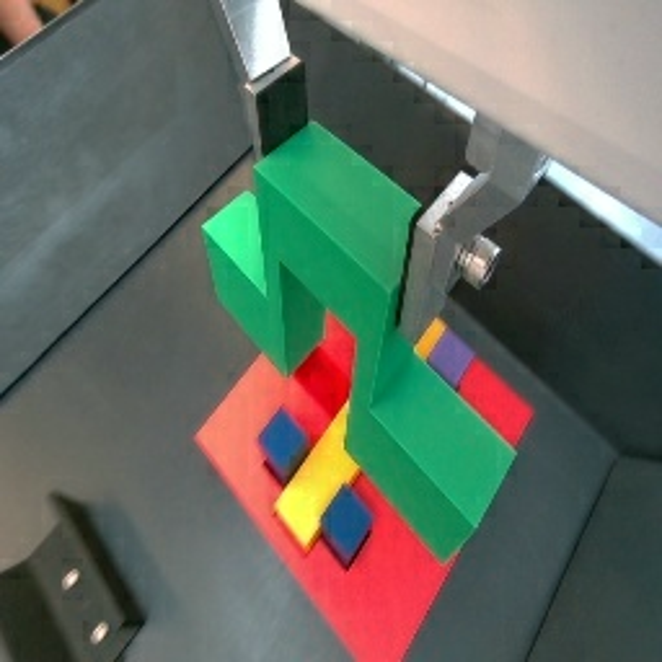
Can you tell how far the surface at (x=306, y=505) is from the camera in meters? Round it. 0.33
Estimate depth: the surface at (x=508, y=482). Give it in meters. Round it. 0.41
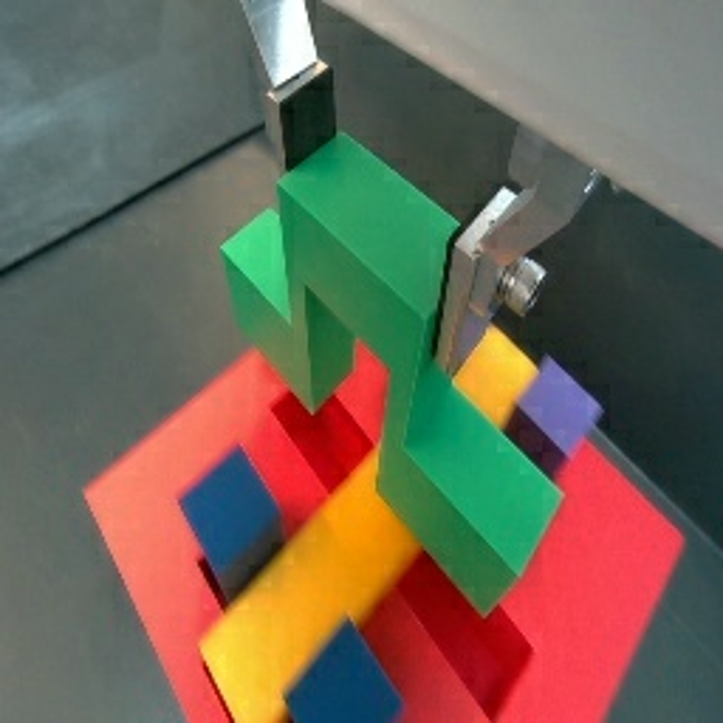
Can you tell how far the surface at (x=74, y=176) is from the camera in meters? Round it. 0.38
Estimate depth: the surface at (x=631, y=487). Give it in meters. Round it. 0.25
